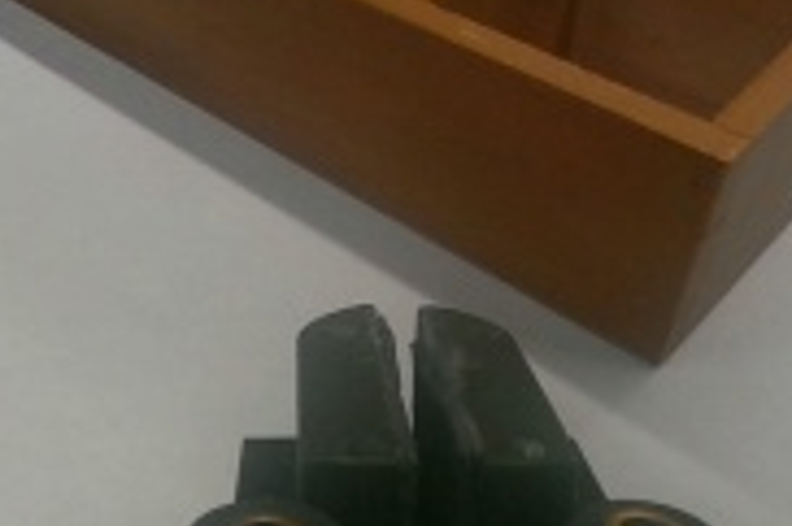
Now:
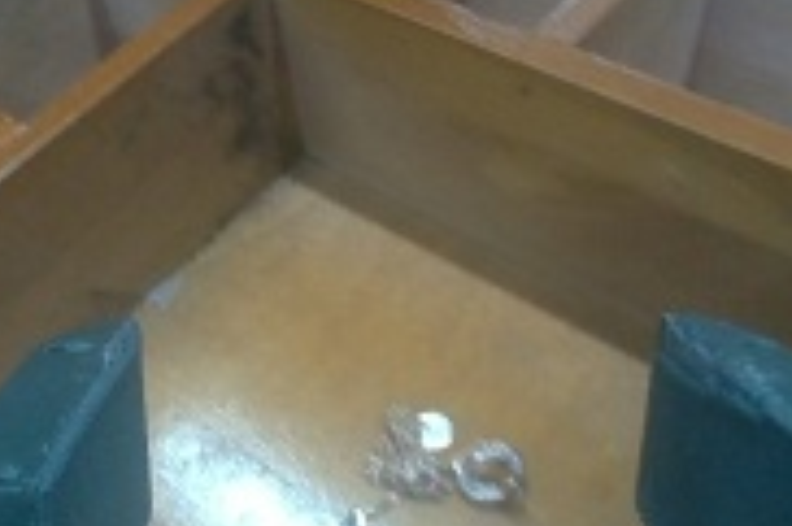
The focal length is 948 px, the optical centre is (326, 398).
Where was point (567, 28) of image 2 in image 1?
out of view
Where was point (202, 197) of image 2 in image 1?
out of view
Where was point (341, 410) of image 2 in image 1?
out of view
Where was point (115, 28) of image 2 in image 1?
out of view
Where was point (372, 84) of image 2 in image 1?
out of view
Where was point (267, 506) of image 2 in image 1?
out of view
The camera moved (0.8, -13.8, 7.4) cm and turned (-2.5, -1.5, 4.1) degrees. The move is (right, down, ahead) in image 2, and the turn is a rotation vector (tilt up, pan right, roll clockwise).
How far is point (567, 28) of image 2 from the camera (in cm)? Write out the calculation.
Match in image 1: out of view, so can't triangulate
Estimated depth ≈ 16.0 cm
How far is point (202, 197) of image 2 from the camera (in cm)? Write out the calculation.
Match in image 1: out of view, so can't triangulate
Estimated depth ≈ 20.2 cm
